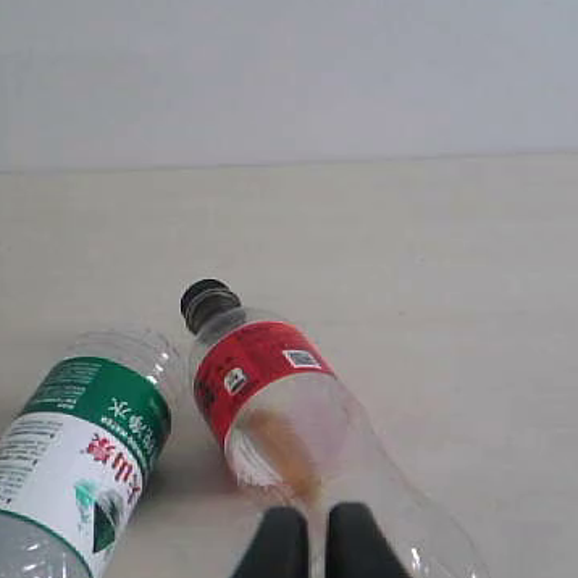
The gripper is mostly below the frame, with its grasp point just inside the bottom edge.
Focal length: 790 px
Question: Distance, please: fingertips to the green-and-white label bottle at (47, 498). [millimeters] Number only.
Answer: 206

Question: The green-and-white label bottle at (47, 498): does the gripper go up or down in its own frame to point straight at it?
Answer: down

